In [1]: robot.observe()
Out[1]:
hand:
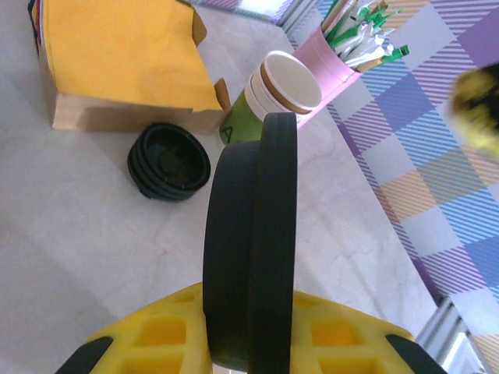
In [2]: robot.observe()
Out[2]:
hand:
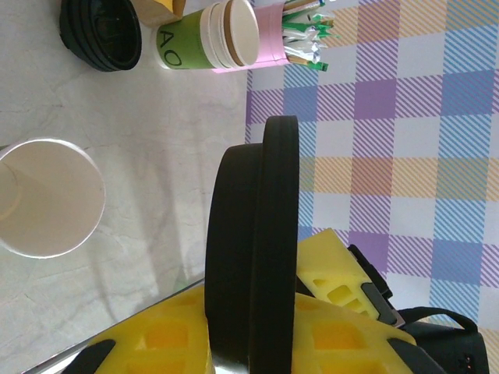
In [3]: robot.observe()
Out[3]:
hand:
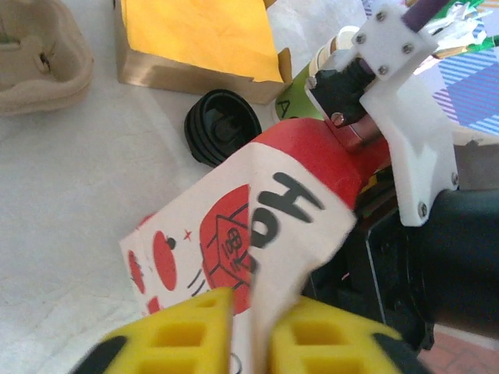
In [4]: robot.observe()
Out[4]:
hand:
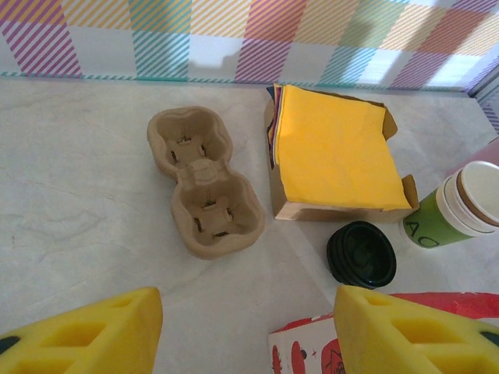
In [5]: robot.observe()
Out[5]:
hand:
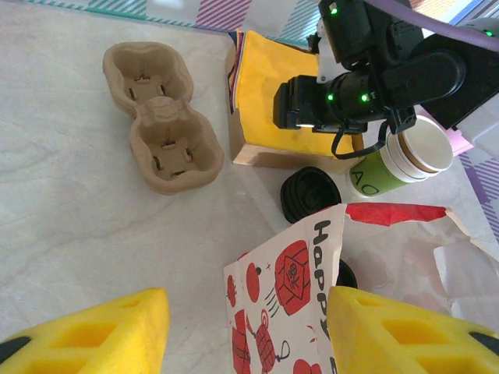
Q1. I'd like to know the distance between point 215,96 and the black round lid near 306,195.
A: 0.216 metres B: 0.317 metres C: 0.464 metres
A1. A: 0.216 metres

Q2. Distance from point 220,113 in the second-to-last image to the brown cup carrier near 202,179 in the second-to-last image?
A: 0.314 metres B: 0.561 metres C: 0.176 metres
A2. C: 0.176 metres

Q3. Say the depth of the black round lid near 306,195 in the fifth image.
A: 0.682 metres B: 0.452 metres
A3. B: 0.452 metres

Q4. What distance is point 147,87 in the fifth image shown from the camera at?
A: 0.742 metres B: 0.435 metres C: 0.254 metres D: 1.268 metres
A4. B: 0.435 metres

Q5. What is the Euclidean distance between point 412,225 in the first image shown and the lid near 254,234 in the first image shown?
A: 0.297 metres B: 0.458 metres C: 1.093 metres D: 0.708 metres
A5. D: 0.708 metres

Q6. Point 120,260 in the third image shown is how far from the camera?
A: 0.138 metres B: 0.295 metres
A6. B: 0.295 metres

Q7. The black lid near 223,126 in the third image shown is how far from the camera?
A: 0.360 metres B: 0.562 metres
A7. A: 0.360 metres

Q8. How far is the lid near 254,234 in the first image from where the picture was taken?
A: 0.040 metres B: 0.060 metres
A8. B: 0.060 metres

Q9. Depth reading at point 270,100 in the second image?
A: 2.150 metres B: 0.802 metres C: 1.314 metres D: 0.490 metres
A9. B: 0.802 metres

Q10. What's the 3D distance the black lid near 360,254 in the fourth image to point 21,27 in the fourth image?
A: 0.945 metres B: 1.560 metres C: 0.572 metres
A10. C: 0.572 metres

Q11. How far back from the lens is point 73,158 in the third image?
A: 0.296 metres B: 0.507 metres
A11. A: 0.296 metres

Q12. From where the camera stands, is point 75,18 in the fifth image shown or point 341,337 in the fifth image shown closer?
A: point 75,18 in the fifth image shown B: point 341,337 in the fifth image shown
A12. B: point 341,337 in the fifth image shown

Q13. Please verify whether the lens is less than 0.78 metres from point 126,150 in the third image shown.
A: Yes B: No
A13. A: Yes

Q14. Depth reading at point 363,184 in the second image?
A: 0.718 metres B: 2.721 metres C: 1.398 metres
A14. A: 0.718 metres

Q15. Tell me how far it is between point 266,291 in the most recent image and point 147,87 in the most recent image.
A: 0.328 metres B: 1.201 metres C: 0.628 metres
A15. A: 0.328 metres

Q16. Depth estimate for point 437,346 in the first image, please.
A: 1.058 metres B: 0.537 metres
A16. B: 0.537 metres

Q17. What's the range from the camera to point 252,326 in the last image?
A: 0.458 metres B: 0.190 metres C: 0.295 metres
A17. C: 0.295 metres

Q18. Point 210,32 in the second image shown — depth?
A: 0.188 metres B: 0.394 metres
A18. B: 0.394 metres

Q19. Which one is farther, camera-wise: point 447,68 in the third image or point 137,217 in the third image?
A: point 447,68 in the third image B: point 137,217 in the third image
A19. A: point 447,68 in the third image

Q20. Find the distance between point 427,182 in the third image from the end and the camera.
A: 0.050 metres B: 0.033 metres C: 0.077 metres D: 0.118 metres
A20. D: 0.118 metres

